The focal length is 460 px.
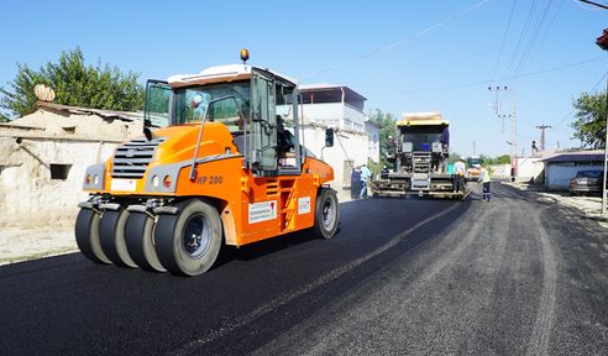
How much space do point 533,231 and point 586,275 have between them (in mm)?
4115

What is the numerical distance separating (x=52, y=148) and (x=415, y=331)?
10.1 meters

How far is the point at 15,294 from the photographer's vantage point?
4.64 metres

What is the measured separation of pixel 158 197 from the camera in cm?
557

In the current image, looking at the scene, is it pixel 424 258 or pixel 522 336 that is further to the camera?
pixel 424 258

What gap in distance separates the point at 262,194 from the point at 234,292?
1.99 m

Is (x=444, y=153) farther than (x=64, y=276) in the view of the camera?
Yes

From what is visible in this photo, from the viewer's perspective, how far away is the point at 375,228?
9.75 metres

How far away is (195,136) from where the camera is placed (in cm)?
573

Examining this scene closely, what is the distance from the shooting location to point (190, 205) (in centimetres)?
544

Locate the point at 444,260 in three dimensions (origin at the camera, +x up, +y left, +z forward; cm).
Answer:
(-117, -200, 652)

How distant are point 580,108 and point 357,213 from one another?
34.7 metres

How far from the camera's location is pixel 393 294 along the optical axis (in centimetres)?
474

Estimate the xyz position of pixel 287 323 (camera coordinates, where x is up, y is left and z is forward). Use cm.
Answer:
(-124, 14, 384)

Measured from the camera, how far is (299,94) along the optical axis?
7.54 m

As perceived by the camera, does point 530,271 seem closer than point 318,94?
Yes

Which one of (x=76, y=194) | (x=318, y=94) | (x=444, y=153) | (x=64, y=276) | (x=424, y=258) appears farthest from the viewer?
(x=318, y=94)

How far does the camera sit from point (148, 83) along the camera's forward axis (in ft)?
22.6

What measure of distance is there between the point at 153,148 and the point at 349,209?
9.41 meters

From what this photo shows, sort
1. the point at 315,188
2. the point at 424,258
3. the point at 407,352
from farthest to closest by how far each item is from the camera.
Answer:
the point at 315,188 → the point at 424,258 → the point at 407,352

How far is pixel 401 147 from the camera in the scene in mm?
19206

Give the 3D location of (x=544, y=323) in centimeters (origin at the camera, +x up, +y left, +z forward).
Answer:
(-127, -210, 400)

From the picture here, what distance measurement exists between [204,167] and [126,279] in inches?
63.3
